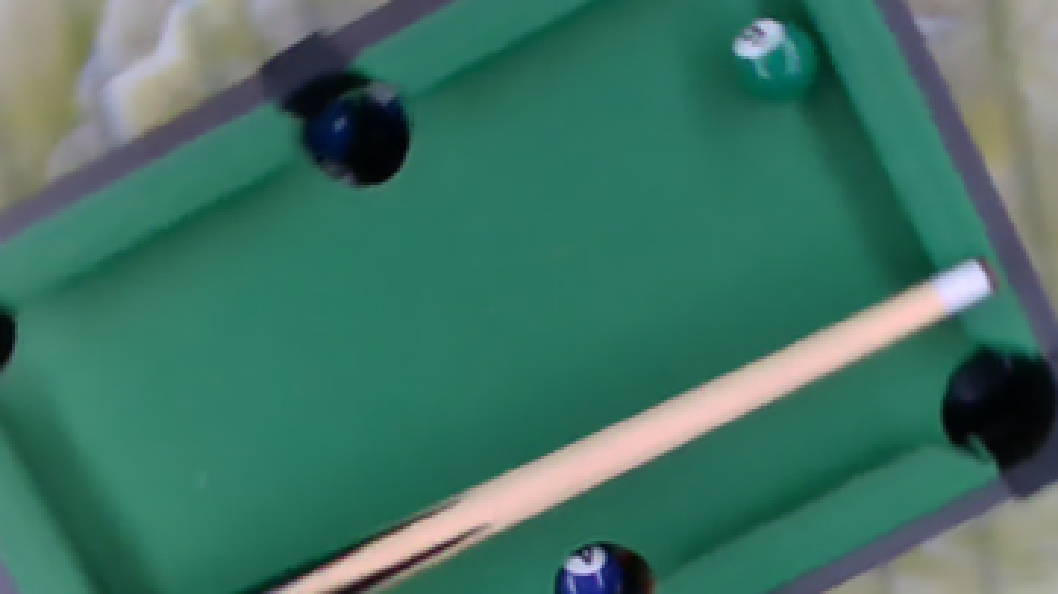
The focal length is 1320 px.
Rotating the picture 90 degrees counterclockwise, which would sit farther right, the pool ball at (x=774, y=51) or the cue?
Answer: the cue
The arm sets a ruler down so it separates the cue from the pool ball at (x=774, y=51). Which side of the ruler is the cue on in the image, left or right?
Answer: left
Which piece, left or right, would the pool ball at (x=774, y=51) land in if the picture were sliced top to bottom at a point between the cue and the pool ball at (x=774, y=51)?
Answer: right
